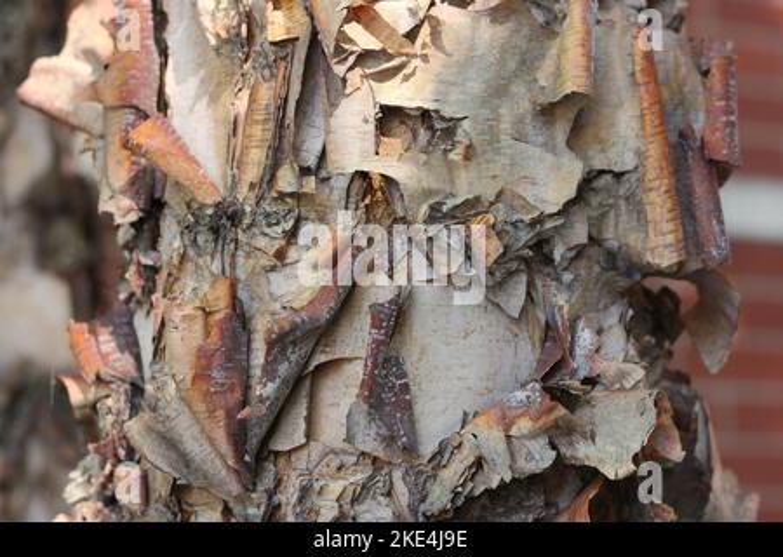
the curled bark piece at pixel (656, 169) tip-to-tip length: 100 millimeters
